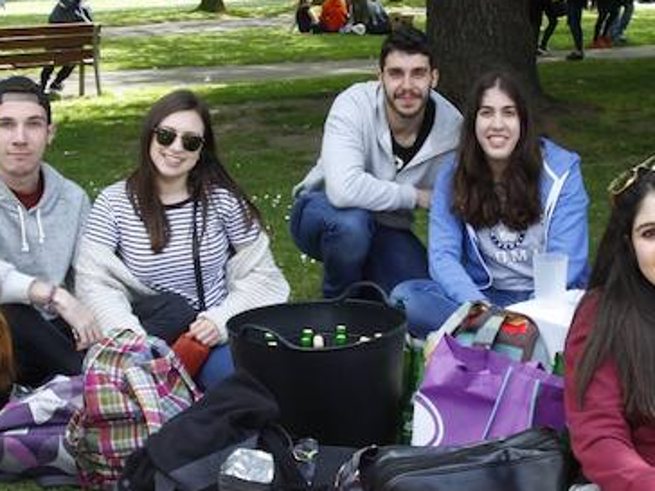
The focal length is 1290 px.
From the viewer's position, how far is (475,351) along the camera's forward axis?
14.1ft

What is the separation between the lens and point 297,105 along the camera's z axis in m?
13.0

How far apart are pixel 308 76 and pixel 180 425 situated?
41.2ft

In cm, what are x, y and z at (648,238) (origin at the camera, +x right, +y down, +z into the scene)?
(86, -2, 340)

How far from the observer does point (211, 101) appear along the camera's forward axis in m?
13.7

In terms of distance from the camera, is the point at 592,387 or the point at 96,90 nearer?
the point at 592,387

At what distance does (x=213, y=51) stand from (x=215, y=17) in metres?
11.1

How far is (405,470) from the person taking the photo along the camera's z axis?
11.8 ft

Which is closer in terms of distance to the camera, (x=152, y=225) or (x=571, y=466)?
(x=571, y=466)

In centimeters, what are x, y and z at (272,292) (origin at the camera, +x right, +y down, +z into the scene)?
(-21, 18, 502)

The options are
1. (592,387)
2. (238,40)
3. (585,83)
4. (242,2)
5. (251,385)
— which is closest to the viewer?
(592,387)

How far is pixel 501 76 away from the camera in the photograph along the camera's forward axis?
498 centimetres

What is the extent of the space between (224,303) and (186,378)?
455 millimetres

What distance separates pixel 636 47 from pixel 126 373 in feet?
56.7

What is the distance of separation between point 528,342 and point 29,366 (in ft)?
6.38

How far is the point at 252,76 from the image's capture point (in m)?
16.8

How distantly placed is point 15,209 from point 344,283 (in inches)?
55.6

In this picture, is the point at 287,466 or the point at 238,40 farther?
the point at 238,40

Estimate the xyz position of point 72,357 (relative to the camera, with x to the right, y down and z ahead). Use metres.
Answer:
(-0.98, 0.43, 5.00)

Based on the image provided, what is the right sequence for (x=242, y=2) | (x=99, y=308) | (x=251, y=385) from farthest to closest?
1. (x=242, y=2)
2. (x=99, y=308)
3. (x=251, y=385)

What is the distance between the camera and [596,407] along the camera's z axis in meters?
3.39

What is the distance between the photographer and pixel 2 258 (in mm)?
5117

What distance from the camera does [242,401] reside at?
4.01m
